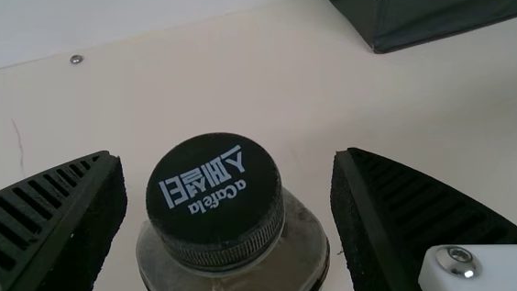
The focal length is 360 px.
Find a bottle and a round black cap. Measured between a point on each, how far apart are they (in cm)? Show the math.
Bottle: at (232, 252), depth ≈ 9.4 cm
Round black cap: at (214, 192), depth ≈ 9.9 cm
Gap across the image ≈ 1.6 cm
Depth gap = 9.9 - 9.4 = 0.5 cm
Distance = √(gap across the image² + depth gap²) = √(1.6² + 0.5²) = 1.7 cm
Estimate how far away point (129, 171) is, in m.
0.308
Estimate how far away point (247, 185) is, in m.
0.100
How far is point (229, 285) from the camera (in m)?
0.108
